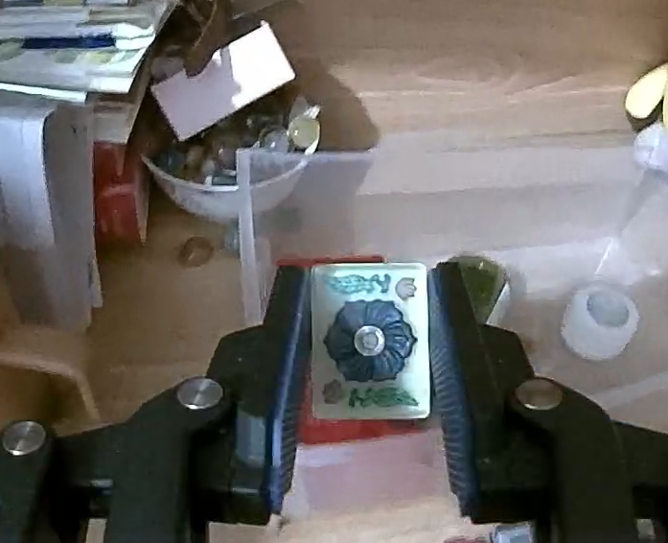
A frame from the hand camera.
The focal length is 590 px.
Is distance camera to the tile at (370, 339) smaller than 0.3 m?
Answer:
yes
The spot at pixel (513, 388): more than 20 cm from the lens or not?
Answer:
no
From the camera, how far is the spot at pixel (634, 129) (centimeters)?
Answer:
47.3 cm
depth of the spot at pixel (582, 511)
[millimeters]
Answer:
58 mm
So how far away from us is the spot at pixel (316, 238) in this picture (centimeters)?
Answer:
33.1 cm
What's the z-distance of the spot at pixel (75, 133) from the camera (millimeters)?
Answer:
246 mm
